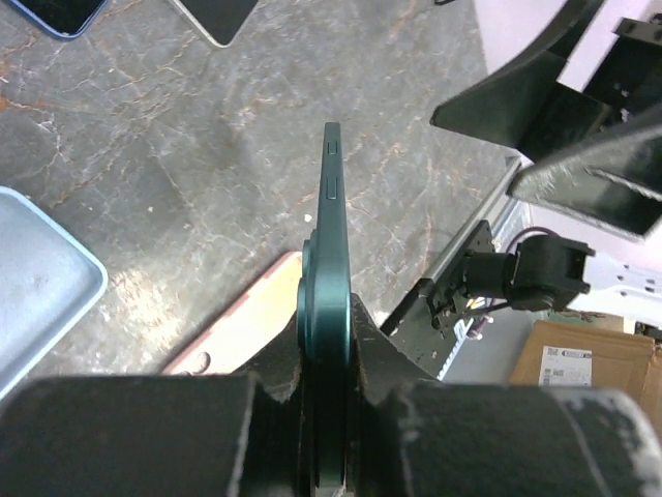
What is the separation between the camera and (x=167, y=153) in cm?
26.1

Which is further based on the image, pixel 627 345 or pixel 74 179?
pixel 627 345

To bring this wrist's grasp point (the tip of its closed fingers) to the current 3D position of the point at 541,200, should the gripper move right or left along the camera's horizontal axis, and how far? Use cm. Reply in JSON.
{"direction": "right", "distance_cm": 10.0}

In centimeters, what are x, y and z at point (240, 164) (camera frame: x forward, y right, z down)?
(30.2, -7.2, -6.4)

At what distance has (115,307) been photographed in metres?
0.239

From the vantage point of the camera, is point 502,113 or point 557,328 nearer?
point 502,113

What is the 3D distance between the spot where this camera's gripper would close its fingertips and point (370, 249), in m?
0.276

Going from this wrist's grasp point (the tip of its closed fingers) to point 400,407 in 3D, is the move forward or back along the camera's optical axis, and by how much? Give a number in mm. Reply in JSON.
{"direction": "back", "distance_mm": 117}

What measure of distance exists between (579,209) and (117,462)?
223 mm

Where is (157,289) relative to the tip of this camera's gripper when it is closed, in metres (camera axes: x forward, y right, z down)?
(0.109, -0.113, 0.006)

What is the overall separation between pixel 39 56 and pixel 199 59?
0.095 meters

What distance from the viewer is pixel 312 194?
359 mm

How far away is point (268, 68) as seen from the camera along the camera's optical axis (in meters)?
0.320

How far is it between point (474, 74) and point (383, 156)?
0.281m

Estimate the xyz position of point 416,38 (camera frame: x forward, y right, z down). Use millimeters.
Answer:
(482, 95, -253)

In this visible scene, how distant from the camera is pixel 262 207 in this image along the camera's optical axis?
1.042ft

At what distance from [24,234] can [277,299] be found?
17.2 cm

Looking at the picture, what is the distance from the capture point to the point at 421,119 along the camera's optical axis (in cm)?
49.3

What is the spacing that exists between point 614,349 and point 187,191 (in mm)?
734

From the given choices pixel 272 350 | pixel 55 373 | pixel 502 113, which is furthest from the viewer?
pixel 502 113

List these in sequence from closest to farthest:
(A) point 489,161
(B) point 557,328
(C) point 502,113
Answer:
(C) point 502,113
(A) point 489,161
(B) point 557,328

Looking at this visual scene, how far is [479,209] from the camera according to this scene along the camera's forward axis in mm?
618

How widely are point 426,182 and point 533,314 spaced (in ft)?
1.510

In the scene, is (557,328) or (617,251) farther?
(557,328)

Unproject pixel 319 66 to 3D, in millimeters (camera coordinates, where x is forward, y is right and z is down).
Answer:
(361, -16, -164)

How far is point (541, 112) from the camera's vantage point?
10.70 inches

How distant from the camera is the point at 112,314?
238 mm
